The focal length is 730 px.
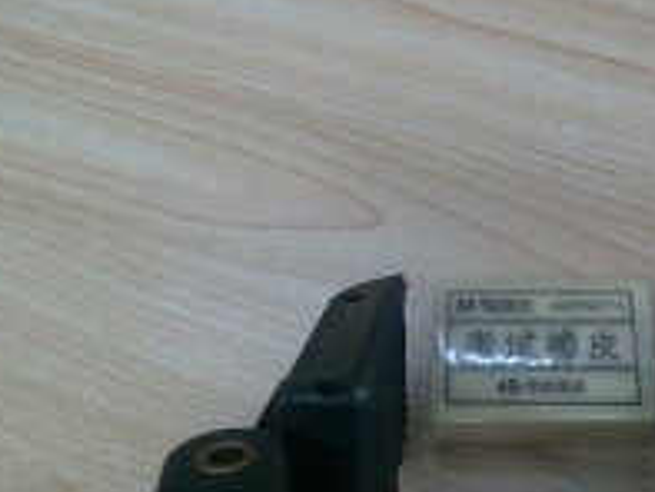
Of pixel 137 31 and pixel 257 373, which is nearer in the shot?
pixel 257 373

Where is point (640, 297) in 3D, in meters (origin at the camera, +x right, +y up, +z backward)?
(0.045, -0.007, -0.097)

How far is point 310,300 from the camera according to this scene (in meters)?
0.124

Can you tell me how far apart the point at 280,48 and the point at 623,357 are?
9.5 centimetres

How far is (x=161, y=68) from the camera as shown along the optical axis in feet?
0.516

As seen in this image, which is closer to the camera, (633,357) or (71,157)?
(633,357)

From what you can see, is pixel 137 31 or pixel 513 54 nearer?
pixel 513 54

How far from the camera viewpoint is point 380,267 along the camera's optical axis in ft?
0.407

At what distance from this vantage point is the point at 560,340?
98mm

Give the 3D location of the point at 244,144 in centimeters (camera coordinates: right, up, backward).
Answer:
(-1.5, 1.9, -14.3)

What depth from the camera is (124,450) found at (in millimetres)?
117

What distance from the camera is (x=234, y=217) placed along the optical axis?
13.5cm

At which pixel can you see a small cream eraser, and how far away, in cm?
[550,360], 9.7 cm

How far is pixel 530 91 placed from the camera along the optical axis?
5.40 inches

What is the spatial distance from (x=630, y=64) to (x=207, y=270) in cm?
8.9

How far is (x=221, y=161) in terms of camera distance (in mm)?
142

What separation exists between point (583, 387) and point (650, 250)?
34 mm

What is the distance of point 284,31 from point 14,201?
0.061 metres
